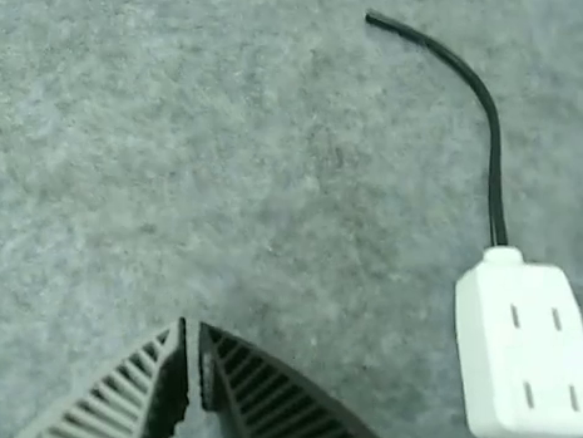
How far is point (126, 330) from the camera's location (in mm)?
167

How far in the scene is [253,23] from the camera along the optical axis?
23.4cm

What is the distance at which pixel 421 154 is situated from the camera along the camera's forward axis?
209 millimetres

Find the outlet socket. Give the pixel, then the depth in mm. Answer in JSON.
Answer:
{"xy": [528, 355], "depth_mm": 155}

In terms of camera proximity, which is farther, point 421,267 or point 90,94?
point 90,94

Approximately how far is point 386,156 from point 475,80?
0.163 feet

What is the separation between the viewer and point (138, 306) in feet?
0.56

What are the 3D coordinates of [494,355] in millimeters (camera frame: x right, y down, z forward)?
(54, 36, 154)

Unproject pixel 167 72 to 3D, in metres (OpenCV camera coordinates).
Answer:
(-0.048, -0.057, 0.218)

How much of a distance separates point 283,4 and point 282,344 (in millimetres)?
146

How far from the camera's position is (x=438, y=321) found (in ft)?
0.58

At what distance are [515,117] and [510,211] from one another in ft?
0.14

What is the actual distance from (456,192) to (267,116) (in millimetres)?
73

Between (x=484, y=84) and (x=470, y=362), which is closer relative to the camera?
(x=470, y=362)

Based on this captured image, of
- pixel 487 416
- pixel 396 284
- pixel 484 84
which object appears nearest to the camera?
pixel 487 416

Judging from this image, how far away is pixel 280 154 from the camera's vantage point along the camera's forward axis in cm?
20.3

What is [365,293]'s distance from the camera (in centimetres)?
18.0

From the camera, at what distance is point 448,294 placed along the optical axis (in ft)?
0.60
